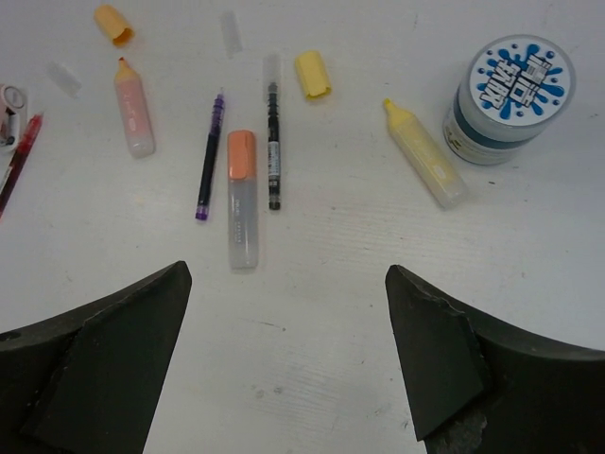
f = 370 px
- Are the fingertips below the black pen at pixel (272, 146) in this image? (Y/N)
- Y.
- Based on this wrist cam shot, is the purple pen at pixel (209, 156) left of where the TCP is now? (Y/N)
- Y
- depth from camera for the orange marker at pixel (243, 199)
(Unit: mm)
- In this image, the depth of the orange marker at pixel (243, 199) is roughly 311 millimetres.
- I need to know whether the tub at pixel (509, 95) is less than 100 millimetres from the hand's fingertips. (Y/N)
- N
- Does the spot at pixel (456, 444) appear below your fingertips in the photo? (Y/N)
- Y.
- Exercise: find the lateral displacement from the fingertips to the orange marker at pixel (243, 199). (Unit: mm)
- The side offset from the fingertips to the orange marker at pixel (243, 199) works out to 44 millimetres left.
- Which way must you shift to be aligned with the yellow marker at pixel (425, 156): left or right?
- To bring the tool in line with the yellow marker at pixel (425, 156), nudge it right.
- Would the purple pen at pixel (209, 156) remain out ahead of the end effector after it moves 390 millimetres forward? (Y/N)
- N
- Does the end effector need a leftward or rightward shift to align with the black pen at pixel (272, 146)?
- Aligning the TCP with the black pen at pixel (272, 146) requires a shift to the left.
